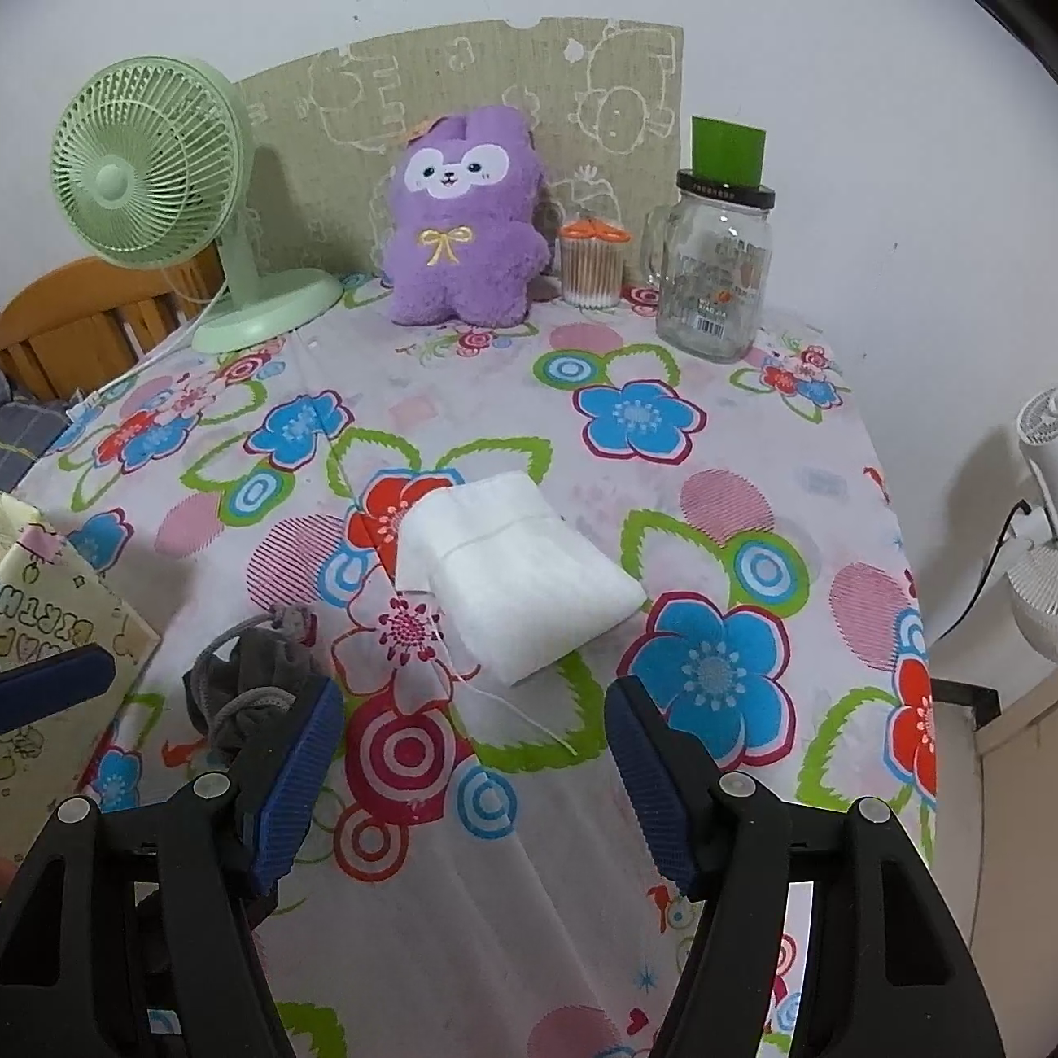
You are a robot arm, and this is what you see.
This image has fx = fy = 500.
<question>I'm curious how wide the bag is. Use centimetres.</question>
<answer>Approx. 9.0cm</answer>
